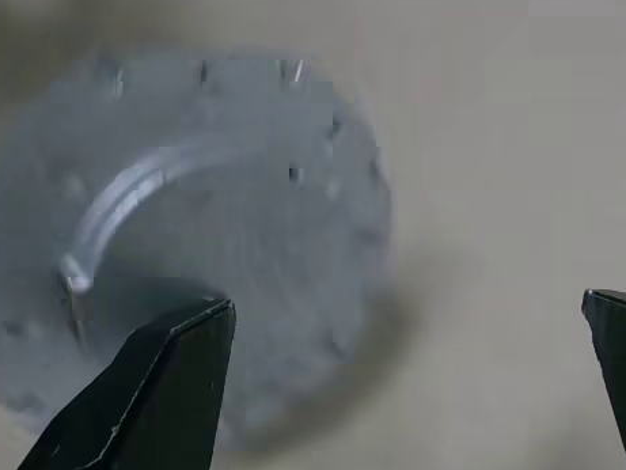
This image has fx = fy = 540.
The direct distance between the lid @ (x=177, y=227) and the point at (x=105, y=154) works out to 1.8 cm.
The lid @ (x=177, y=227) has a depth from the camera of 10.1 cm.
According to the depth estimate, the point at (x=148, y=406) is 6.5 cm from the camera.
